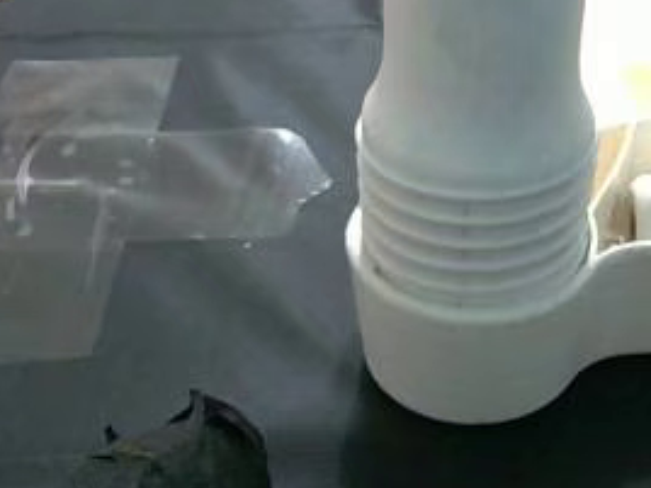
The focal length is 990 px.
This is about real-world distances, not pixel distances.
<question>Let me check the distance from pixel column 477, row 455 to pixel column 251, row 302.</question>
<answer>3 inches.</answer>
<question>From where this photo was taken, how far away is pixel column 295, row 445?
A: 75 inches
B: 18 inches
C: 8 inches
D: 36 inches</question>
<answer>C: 8 inches</answer>
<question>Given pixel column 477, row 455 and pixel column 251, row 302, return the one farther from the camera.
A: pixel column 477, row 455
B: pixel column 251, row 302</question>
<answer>B: pixel column 251, row 302</answer>
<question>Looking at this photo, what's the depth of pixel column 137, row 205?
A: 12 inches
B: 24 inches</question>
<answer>A: 12 inches</answer>
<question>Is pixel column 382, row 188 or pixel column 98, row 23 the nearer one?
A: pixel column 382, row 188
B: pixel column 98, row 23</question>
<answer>A: pixel column 382, row 188</answer>
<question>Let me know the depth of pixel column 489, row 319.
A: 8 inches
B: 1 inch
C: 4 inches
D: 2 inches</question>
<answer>A: 8 inches</answer>
